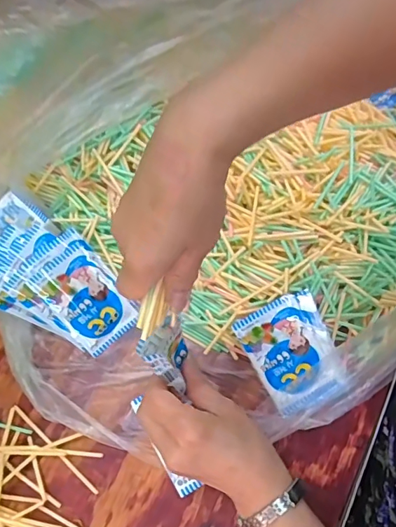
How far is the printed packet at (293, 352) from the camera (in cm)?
47.3
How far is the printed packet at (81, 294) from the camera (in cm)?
49.1
